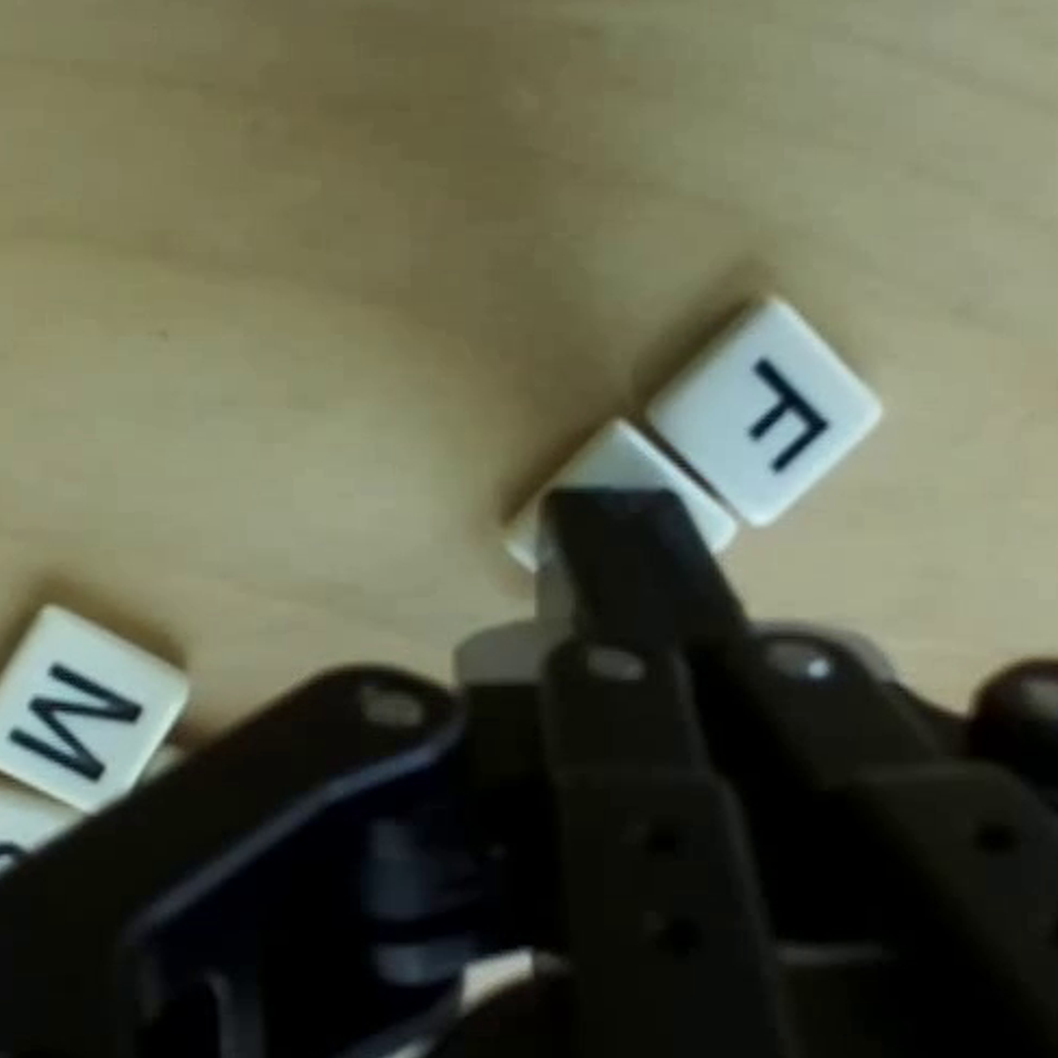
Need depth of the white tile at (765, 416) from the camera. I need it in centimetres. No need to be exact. 17 cm
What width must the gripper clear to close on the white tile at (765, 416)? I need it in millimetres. 18 mm
